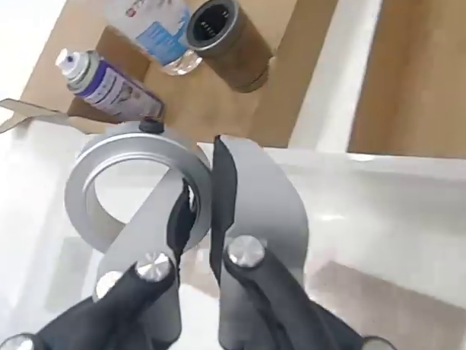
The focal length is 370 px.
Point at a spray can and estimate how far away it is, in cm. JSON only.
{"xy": [93, 77], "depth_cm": 31.5}
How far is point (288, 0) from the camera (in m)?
0.34
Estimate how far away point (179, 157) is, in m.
0.12
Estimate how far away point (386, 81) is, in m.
0.23
